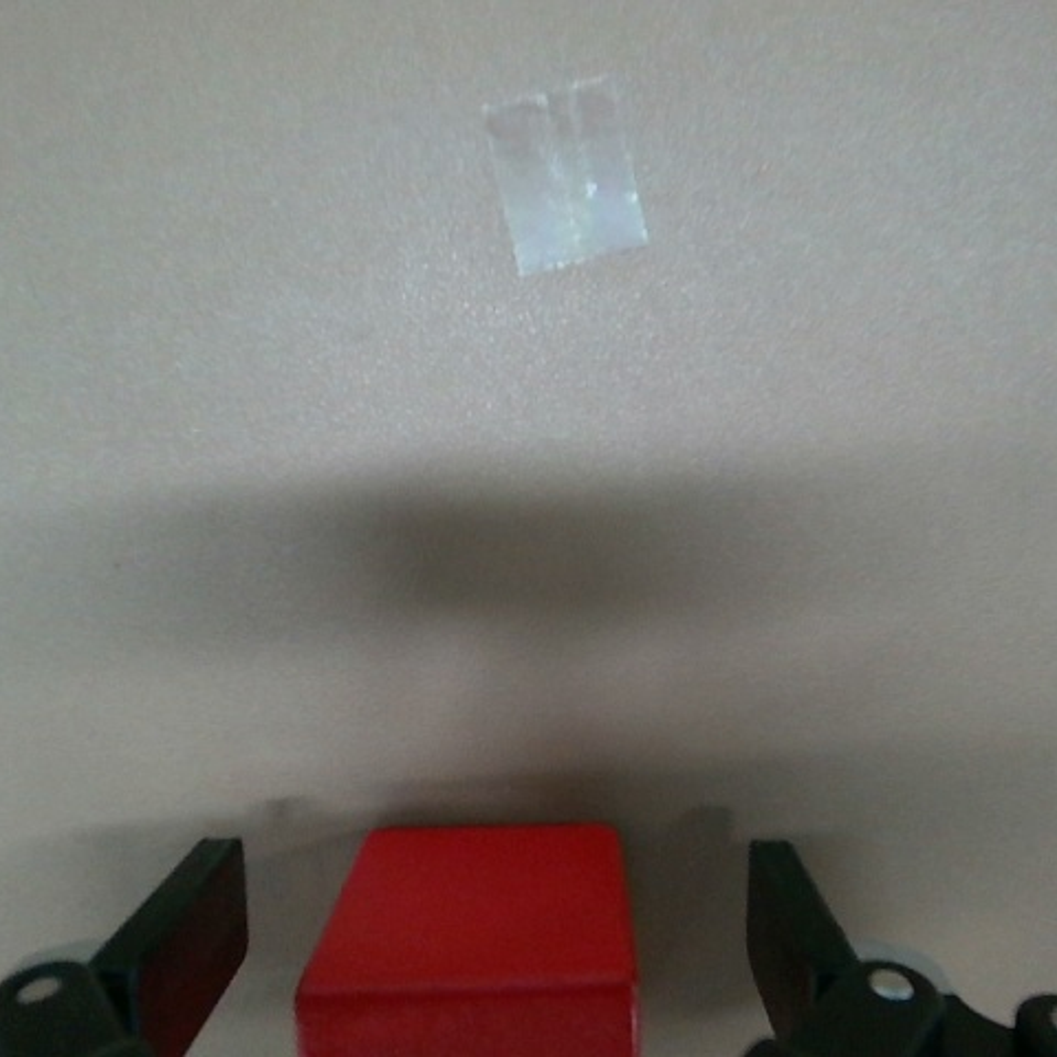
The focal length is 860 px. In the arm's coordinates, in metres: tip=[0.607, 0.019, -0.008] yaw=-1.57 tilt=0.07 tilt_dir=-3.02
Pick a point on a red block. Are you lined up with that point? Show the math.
Red block: pixel (470, 936)
Where the gripper would land: (499, 860)
Offset right in the image ≈ -0.003 m
Offset up in the image ≈ 0.005 m (as if seen from straight overhead; perspective puts the point's pixel below the landing spot)
Image right, in the arm's axes = (cos(yaw), sin(yaw)) = (cos(-1.57), sin(-1.57)) = (0.001, -1.000)
Image up, in the arm's axes = (-sin(yaw), cos(yaw)) = (1.000, 0.001)
Move = offset right * image right + offset up * image up = -0.003 * (0.001, -1.000) + 0.005 * (1.000, 0.001) = (0.005, 0.003) m
Goal = tip + move = (0.607, 0.019) + (0.005, 0.003) = (0.612, 0.022) m
Length of the move = sqrt(0.005^2 + 0.003^2) = 0.006 m
Lined up (within 0.02 m)? 0.006 < 0.02, so yes
